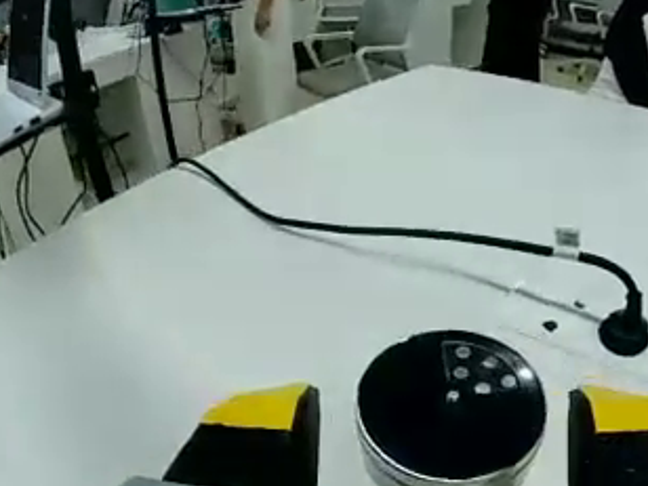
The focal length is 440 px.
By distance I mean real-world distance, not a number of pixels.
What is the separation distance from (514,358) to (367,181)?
1.222 feet

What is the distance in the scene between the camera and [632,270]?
0.302m

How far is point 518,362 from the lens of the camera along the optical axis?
0.386 feet

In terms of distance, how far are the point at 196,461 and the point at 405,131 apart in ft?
1.841

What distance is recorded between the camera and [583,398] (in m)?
0.092

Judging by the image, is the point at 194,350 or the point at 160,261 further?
the point at 160,261

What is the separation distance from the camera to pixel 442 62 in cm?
319.3

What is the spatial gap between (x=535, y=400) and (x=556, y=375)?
0.166 m

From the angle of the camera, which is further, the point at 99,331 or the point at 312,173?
the point at 312,173

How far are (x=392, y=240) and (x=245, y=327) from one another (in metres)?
0.150

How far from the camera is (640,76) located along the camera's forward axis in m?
0.693

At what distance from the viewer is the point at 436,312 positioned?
30.9 cm

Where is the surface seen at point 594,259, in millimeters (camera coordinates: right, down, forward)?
(165, 14, 238)

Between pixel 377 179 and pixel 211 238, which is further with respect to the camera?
pixel 377 179

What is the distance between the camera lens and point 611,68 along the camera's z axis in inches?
29.60

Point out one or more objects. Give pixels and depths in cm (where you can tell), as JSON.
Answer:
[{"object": "black cable", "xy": [390, 232]}, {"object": "seasoning bottle", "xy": [449, 449], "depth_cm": 10.2}, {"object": "smooth white table", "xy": [407, 184], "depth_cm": 46.5}]

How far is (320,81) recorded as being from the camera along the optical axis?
6.984ft

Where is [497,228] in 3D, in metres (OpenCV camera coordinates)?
(0.157, -0.012, 0.381)
